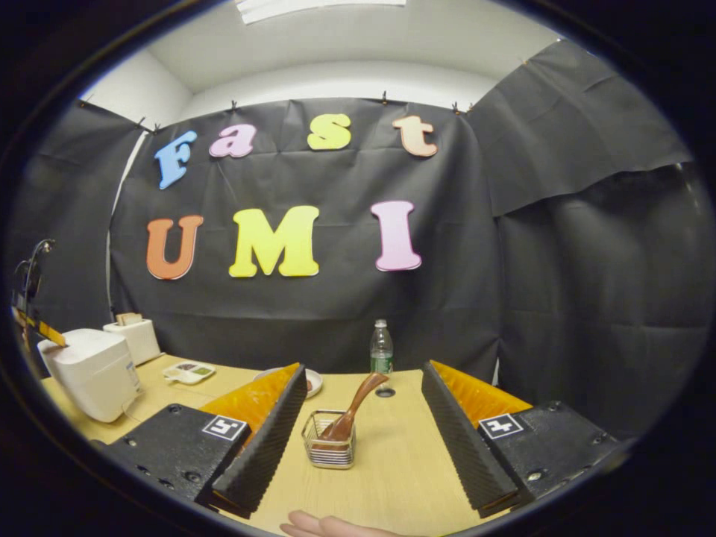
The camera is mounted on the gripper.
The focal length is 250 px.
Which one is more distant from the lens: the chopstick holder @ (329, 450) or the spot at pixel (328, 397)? The spot at pixel (328, 397).
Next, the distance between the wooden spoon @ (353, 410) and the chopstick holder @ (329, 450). Roughly 8.9 centimetres.
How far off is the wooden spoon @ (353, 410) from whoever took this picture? Roughly 31.6 centimetres.
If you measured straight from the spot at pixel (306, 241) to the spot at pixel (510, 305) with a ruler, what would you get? Roughly 84.3 centimetres.
